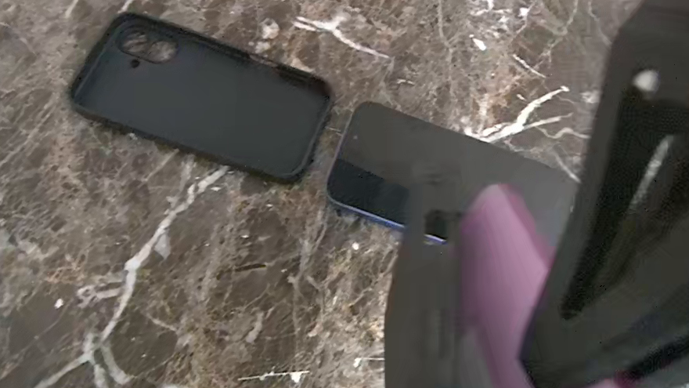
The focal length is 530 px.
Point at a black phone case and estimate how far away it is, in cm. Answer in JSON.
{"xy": [162, 82], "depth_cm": 32.8}
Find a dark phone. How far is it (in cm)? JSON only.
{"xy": [391, 151], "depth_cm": 32.0}
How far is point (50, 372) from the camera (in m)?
0.26
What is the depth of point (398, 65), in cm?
35.9
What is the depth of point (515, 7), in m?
0.40
